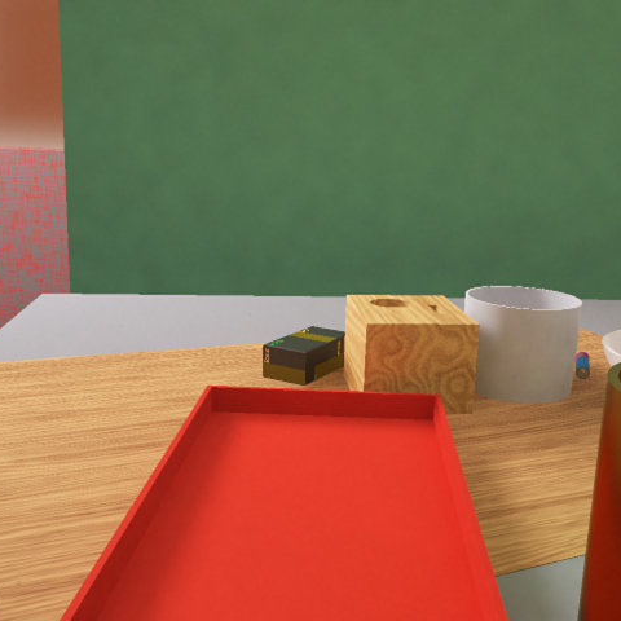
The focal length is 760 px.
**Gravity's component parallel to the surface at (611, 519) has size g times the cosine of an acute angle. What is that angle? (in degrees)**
roughly 0°

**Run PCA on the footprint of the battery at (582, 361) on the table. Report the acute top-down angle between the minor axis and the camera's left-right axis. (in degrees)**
roughly 19°

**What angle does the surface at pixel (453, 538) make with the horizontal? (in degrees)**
roughly 0°

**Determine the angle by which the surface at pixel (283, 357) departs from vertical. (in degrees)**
roughly 0°

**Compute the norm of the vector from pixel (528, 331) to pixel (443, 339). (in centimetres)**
roughly 7 cm

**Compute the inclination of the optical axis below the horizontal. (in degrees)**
roughly 13°

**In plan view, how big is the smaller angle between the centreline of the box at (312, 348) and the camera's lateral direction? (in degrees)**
roughly 59°

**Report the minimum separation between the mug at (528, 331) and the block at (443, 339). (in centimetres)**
roughly 1 cm

